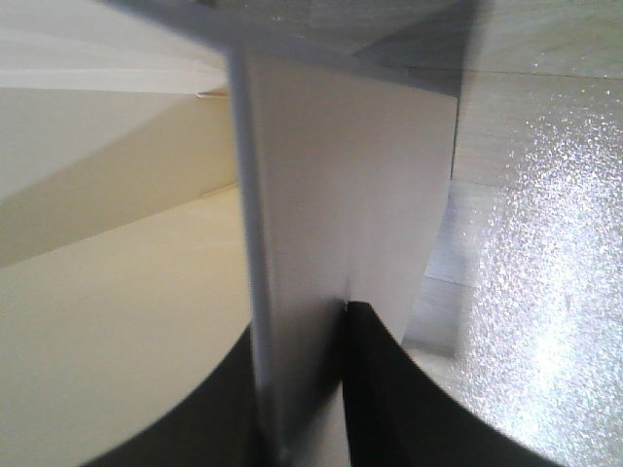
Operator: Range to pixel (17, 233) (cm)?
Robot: Around 34.2 cm
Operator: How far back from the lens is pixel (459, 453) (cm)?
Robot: Around 6.0 cm
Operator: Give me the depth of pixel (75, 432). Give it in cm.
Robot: Around 20.7 cm
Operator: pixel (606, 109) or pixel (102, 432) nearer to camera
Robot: Pixel (102, 432)
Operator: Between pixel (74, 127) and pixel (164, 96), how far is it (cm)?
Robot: Around 9.9 cm
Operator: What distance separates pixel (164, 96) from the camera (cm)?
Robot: Around 43.8 cm
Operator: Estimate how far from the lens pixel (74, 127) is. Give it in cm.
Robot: Around 36.0 cm
